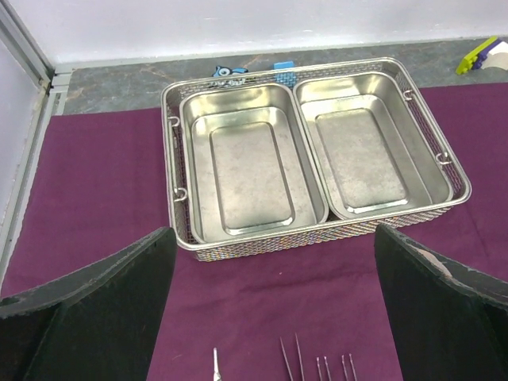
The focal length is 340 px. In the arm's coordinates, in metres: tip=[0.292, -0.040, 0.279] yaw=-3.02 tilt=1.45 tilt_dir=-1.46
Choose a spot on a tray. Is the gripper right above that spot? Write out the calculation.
Tray: pixel (381, 172)
Where the gripper would land: (273, 338)
Offset right in the picture ~ 0.152 m
Offset up in the picture ~ 0.213 m
Picture right, in the arm's axes = (cos(yaw), sin(yaw)) = (cos(-3.02), sin(-3.02)) = (-0.993, -0.121)
Picture up, in the arm's axes = (-sin(yaw), cos(yaw)) = (0.121, -0.993)
Move = offset right * picture right + offset up * picture up = 0.152 * (-0.993, -0.121) + 0.213 * (0.121, -0.993) = (-0.125, -0.230) m
New position = tip + move = (0.292, -0.040) + (-0.125, -0.230) = (0.167, -0.270) m
Length of the move = sqrt((-0.125)**2 + (-0.230)**2) = 0.262 m
Lined up (within 0.02 m)? 0.262 >= 0.02, so no
